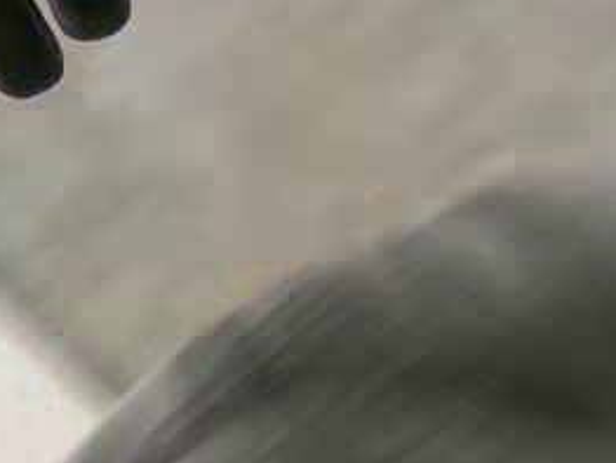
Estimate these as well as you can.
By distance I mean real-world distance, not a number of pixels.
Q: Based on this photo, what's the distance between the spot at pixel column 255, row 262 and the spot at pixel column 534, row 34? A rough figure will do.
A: Roughly 19cm
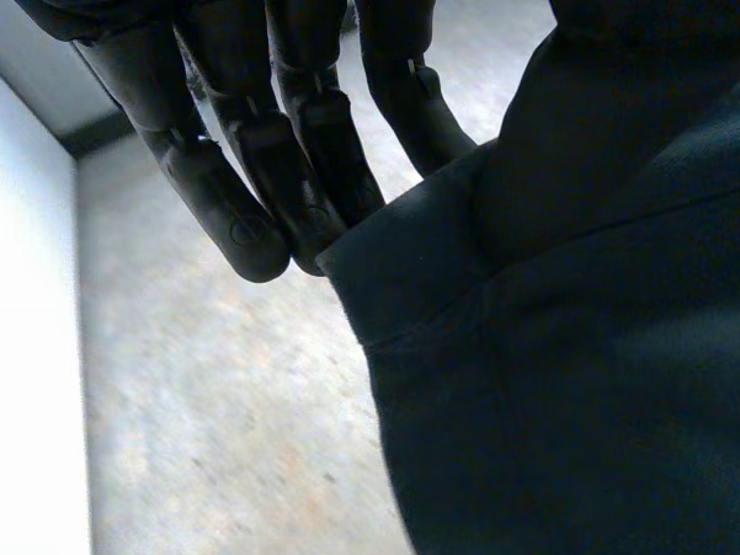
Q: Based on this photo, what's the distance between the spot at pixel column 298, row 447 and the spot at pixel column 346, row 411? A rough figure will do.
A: Roughly 7cm
